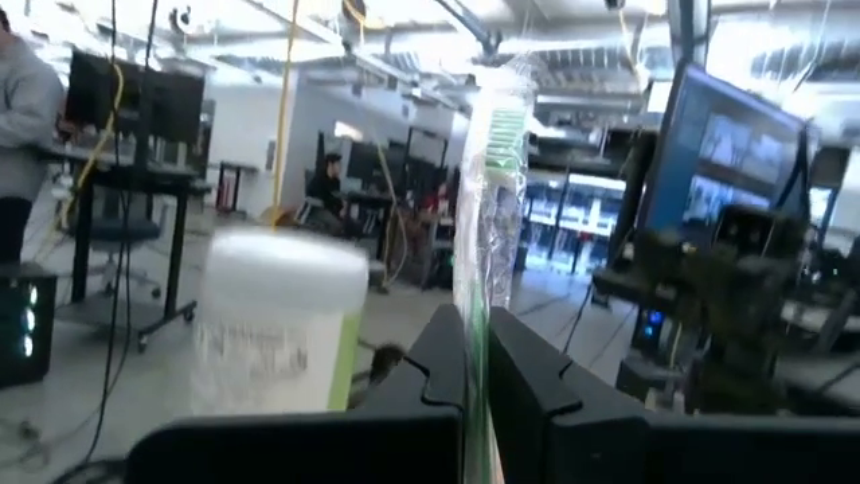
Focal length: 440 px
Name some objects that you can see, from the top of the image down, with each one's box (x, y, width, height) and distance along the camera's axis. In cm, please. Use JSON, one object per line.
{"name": "computer monitor", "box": [64, 51, 140, 93], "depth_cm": 216.4}
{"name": "computer monitor", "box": [642, 63, 164, 178], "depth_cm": 107.4}
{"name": "computer monitor", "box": [345, 141, 34, 42], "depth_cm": 470.0}
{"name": "black standing desk", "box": [42, 148, 168, 204], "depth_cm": 219.4}
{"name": "black standing desk", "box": [216, 161, 43, 54], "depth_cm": 511.3}
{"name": "office chair", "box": [63, 188, 105, 110], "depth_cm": 246.0}
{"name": "black standing desk", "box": [341, 191, 51, 73], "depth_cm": 478.2}
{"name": "white plastic container", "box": [191, 227, 177, 188], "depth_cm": 25.3}

